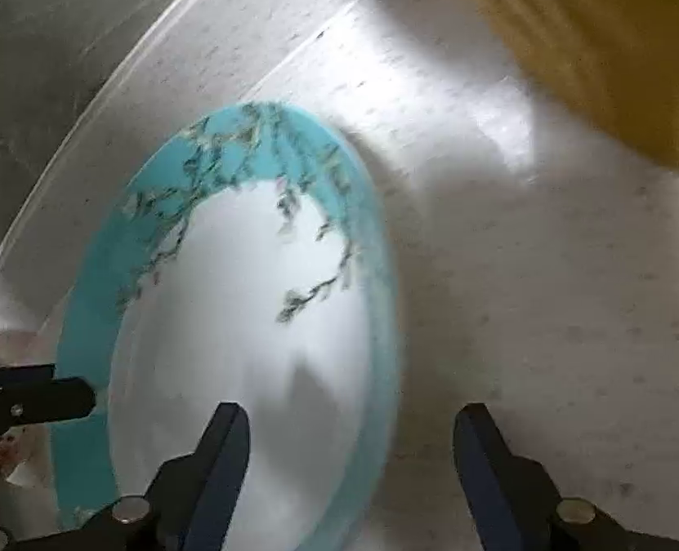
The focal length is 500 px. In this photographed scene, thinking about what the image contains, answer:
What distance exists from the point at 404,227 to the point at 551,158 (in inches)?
1.79

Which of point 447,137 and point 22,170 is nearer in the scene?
point 447,137

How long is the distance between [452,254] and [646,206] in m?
0.051

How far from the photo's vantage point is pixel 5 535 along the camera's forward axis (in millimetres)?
61

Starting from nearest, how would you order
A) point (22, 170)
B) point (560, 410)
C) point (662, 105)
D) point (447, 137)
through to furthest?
point (662, 105) → point (560, 410) → point (447, 137) → point (22, 170)

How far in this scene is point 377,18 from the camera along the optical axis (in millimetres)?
174

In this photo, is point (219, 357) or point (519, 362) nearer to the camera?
point (519, 362)

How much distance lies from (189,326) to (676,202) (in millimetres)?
163

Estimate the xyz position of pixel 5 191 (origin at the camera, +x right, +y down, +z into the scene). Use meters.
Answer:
(-0.176, -0.045, 0.219)

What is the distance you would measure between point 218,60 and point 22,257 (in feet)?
0.544

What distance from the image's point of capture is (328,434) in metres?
0.132

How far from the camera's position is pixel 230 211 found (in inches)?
7.12

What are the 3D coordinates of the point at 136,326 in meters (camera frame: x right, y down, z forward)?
(-0.089, 0.022, 0.206)

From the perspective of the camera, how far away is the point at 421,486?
4.44 inches

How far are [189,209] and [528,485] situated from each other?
0.538ft

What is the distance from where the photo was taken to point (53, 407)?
178 millimetres

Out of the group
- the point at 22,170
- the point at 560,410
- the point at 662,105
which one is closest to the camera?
the point at 662,105

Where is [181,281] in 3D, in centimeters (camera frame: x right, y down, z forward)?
(-6.2, 0.2, 19.1)

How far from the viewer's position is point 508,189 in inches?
4.81

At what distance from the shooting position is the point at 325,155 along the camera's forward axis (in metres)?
0.137

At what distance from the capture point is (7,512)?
0.576 feet

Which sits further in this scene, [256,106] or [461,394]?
[256,106]

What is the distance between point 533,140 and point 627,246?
0.126 ft
